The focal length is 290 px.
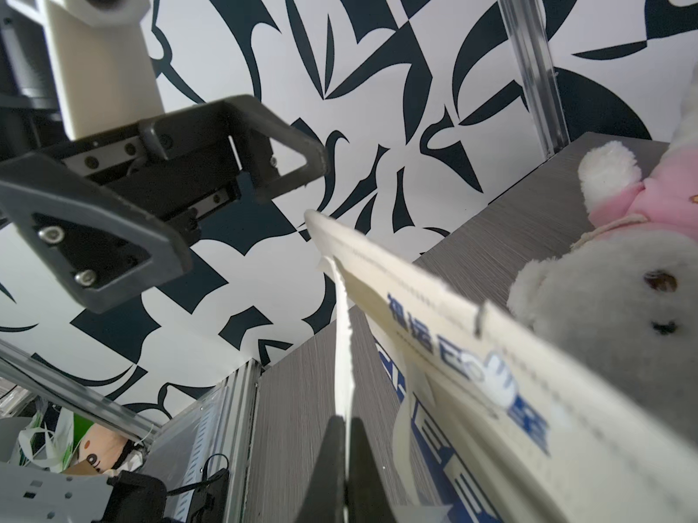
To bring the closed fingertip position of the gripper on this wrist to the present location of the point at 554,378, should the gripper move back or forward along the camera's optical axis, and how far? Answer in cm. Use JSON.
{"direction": "back", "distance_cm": 3.7}

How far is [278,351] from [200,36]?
1.728 feet

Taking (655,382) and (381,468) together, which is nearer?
(381,468)

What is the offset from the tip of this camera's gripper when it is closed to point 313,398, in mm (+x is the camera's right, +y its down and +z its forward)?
(-57, 147, 359)

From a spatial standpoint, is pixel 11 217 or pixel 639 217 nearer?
pixel 11 217

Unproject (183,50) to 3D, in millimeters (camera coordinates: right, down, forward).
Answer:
(-221, -265, 399)

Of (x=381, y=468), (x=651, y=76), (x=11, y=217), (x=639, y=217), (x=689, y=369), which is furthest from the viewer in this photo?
(x=651, y=76)

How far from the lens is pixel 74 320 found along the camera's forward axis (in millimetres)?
541

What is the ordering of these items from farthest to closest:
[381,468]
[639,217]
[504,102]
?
[504,102] → [639,217] → [381,468]

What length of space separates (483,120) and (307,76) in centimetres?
30.8

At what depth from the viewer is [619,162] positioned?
25.0 cm

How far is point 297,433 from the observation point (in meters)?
0.43

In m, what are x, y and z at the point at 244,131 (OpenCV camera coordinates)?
(-0.067, -0.079, 0.192)

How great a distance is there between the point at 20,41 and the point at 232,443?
50.6cm

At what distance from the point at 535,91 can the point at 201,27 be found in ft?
1.68

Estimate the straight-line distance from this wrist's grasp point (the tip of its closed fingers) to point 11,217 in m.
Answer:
0.15

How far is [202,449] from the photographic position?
1.730 feet

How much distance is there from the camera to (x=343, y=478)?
2.64 inches

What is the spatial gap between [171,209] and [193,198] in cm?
1.5

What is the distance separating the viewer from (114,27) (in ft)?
0.48

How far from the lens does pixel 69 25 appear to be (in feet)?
0.43

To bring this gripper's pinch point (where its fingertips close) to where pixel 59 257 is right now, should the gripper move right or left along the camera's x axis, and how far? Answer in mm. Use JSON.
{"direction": "left", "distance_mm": 123}

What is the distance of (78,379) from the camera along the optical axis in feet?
1.96

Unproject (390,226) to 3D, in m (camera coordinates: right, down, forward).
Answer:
(0.080, -0.063, 0.569)

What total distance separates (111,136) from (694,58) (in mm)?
523

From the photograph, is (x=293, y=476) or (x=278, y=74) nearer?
(x=293, y=476)

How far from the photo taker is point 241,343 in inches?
24.40
